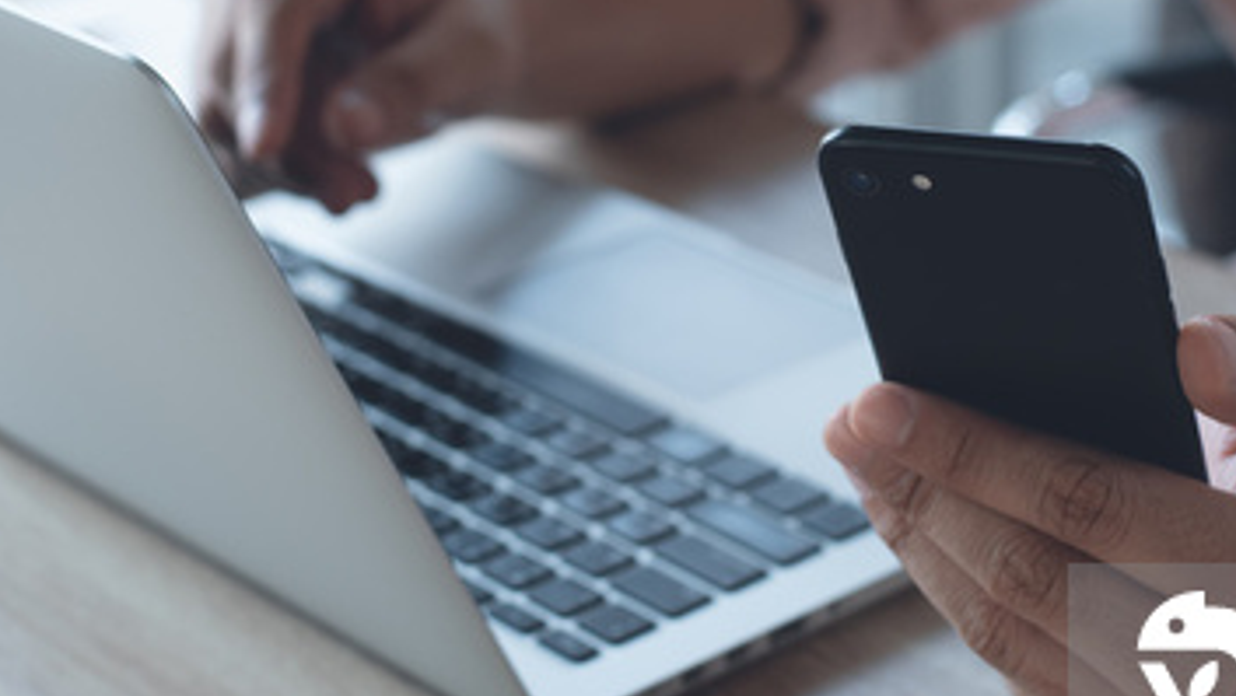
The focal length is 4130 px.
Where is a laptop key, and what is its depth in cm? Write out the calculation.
Location: (579, 393)
Edge pixels: (498, 354), (656, 428)
Size in pixels = sqrt((656 - 498)**2 + (428 - 354)**2) = 174 px
Physical size ~ 4.7 cm
Distance from the camera = focal length * physical size / size in pixels = 4130 * 4.7 / 174 = 111.6 cm
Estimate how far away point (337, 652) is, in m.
1.03
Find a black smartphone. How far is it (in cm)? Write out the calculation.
Location: (1017, 285)
Edge pixels: (831, 134), (1202, 449)
Size in pixels = sqrt((1202 - 831)**2 + (449 - 134)**2) = 487 px
Physical size ~ 10.5 cm
Distance from the camera = focal length * physical size / size in pixels = 4130 * 10.5 / 487 = 89.0 cm
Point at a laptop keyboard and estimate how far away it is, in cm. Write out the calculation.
Location: (558, 473)
Edge pixels: (271, 250), (754, 578)
Size in pixels = sqrt((754 - 271)**2 + (578 - 250)**2) = 584 px
Physical size ~ 15.1 cm
Distance from the camera = focal length * physical size / size in pixels = 4130 * 15.1 / 584 = 106.8 cm
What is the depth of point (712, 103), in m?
1.34
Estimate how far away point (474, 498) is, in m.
1.07
